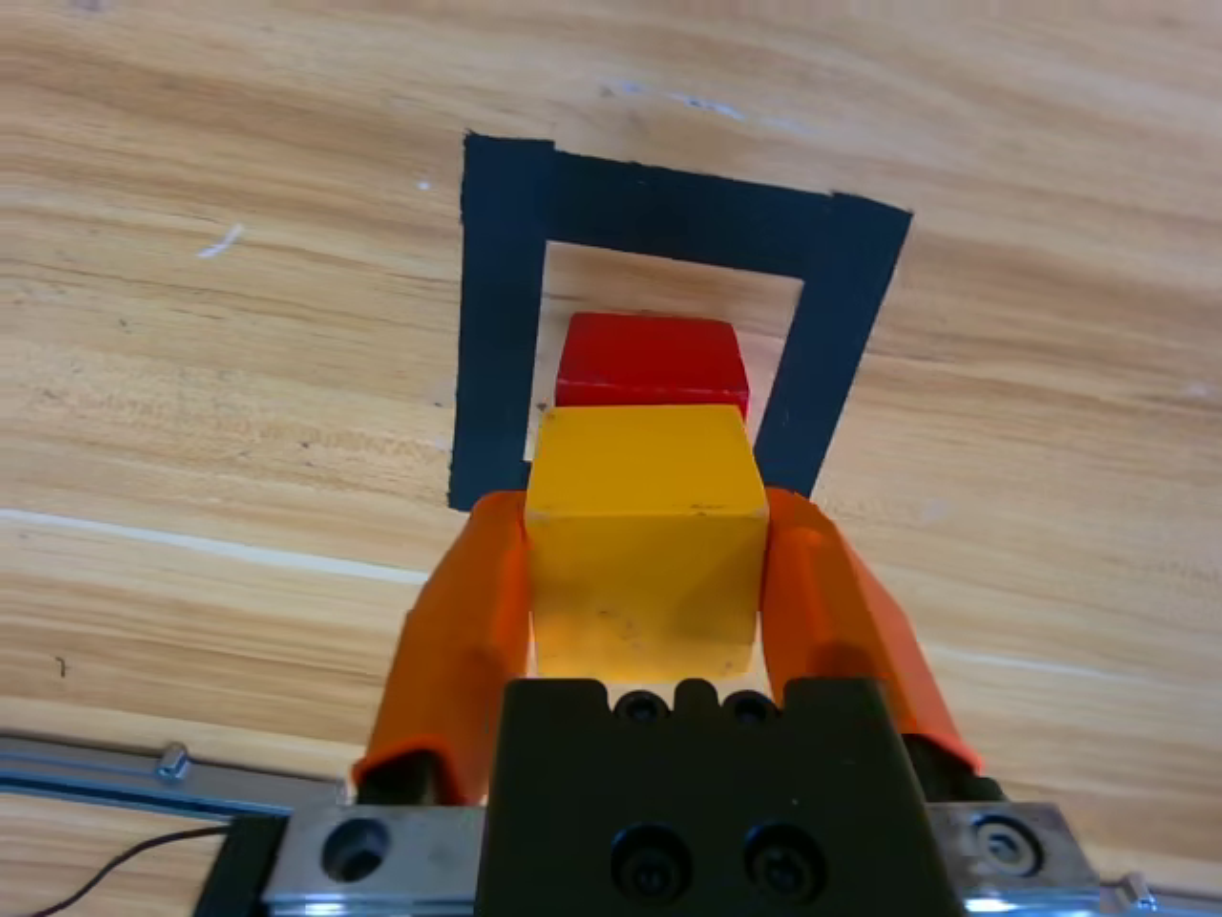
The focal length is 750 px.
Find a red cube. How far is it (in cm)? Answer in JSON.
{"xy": [621, 358], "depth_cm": 16.6}
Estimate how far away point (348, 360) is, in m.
0.197
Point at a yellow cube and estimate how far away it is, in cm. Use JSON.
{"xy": [646, 505], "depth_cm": 12.7}
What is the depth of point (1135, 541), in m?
0.215
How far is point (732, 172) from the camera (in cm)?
16.7
